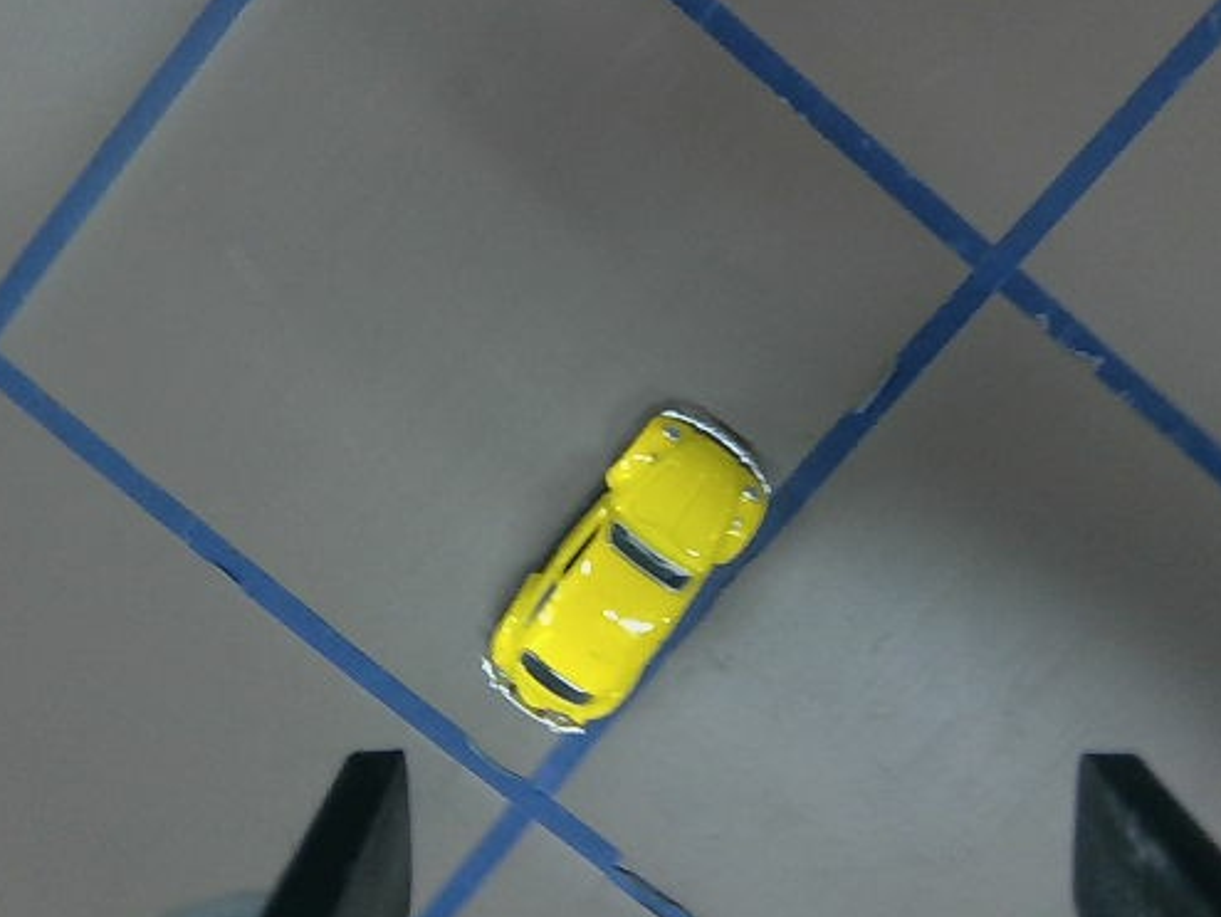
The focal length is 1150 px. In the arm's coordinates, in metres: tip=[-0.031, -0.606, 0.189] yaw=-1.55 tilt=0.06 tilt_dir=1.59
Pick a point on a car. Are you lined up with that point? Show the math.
Car: at (685, 493)
Spot straight below the gripper: (727, 488)
Offset right in the picture ≈ -0.013 m
Offset up in the picture ≈ -0.001 m
Picture right, in the arm's axes = (cos(yaw), sin(yaw)) = (cos(-1.55), sin(-1.55)) = (0.021, -1.000)
Picture up, in the arm's axes = (-sin(yaw), cos(yaw)) = (1.000, 0.021)
Move = offset right × picture right + offset up × picture up = -0.013 × (0.021, -1.000) + (-0.001) × (1.000, 0.021) = (-0.001, 0.013) m
Goal = tip + move = (-0.031, -0.606) + (-0.001, 0.013) = (-0.032, -0.593) m
Length of the move = √((-0.001)² + 0.013²) = 0.013 m
Lined up (within 0.02 m)? 0.013 < 0.02, so yes
